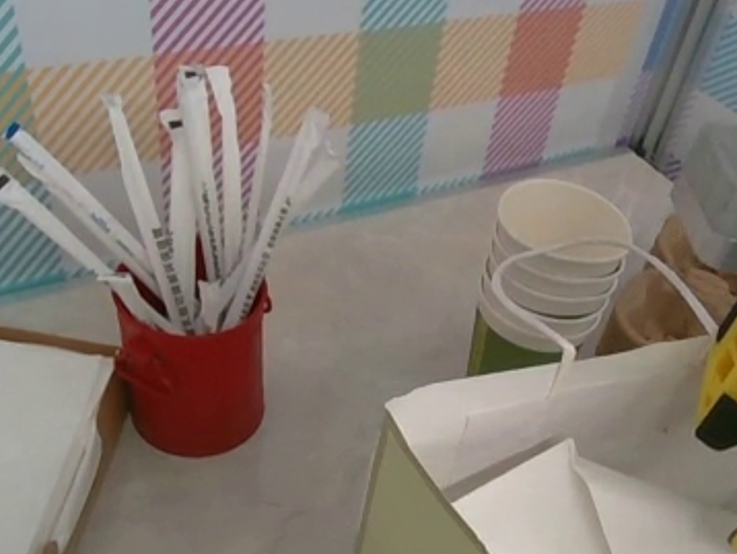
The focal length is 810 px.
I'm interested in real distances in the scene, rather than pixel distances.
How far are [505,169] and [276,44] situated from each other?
0.338m

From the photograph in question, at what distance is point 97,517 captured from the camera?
504 millimetres

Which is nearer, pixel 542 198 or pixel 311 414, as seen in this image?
pixel 542 198

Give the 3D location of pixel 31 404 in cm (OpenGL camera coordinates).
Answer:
(-19.9, -7.7, -49.1)

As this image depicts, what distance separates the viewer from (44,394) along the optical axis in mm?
498

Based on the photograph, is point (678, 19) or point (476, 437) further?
point (678, 19)

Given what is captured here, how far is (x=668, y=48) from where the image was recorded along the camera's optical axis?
926 mm

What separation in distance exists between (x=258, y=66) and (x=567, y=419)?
1.548 ft

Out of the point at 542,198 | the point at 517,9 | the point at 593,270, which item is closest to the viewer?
the point at 593,270

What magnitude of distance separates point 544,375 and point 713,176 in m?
0.099

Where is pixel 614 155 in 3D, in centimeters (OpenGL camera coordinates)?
(29.8, 14.6, -97.4)

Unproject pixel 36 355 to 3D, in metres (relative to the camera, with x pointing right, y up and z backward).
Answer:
(-0.207, -0.050, -0.522)

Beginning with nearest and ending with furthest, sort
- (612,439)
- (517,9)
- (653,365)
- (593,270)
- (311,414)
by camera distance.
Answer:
(653,365) → (612,439) → (593,270) → (311,414) → (517,9)

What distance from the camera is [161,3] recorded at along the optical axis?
0.604m

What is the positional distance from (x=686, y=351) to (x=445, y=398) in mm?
100

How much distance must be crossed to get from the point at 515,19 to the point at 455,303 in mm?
287

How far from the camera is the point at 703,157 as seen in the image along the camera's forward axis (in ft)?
0.682

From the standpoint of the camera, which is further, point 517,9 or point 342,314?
point 517,9

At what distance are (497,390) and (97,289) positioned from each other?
0.475m

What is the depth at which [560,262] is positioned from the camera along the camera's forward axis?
0.483 m

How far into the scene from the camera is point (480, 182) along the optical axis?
0.899 m

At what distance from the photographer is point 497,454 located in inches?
11.11

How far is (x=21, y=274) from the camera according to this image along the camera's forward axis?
2.206 ft
